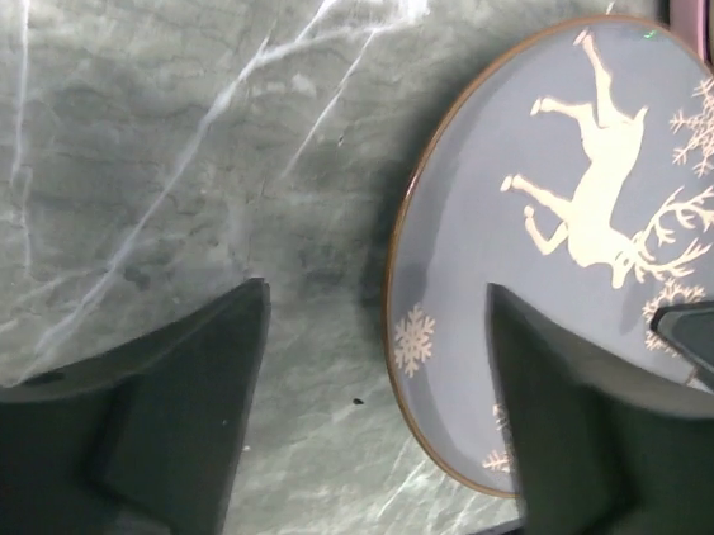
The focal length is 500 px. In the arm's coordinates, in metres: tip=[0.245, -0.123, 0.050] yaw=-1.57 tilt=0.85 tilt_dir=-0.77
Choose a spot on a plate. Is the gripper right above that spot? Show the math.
Plate: pixel (577, 183)
Spot straight below the gripper: (308, 253)
Offset right in the picture ≈ 0.114 m
Offset up in the picture ≈ 0.018 m
Picture right, in the arm's axes = (cos(yaw), sin(yaw)) = (cos(-1.57), sin(-1.57)) = (0.001, -1.000)
Picture up, in the arm's axes = (-sin(yaw), cos(yaw)) = (1.000, 0.001)
Move = offset right · picture right + offset up · picture up = 0.114 · (0.001, -1.000) + 0.018 · (1.000, 0.001) = (0.018, -0.114) m
New position = tip + move = (0.245, -0.123) + (0.018, -0.114) = (0.263, -0.237) m
Length of the move = √(0.018² + (-0.114)²) = 0.115 m
Lined up (within 0.02 m)? 0.115 ≥ 0.02, so no
